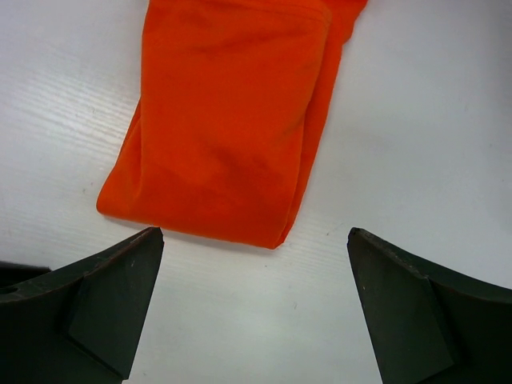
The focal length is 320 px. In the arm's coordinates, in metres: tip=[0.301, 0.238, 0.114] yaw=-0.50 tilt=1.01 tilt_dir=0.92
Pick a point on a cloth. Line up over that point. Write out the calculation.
Cloth: at (214, 164)
Where the gripper would land: (227, 235)
Gap right in the image ≈ -0.012 m
Gap up in the image ≈ 0.048 m
Image right, in the arm's axes = (cos(yaw), sin(yaw)) = (cos(-0.50), sin(-0.50)) = (0.878, -0.479)
Image up, in the arm's axes = (-sin(yaw), cos(yaw)) = (0.479, 0.878)
Move = gap right * image right + gap up * image up = -0.012 * (0.878, -0.479) + 0.048 * (0.479, 0.878) = (0.012, 0.048) m
New position = tip + move = (0.301, 0.238) + (0.012, 0.048) = (0.313, 0.286) m
Length of the move = sqrt(0.012^2 + 0.048^2) = 0.049 m
Lined up already (within 0.02 m)? 0.049 >= 0.02, so no
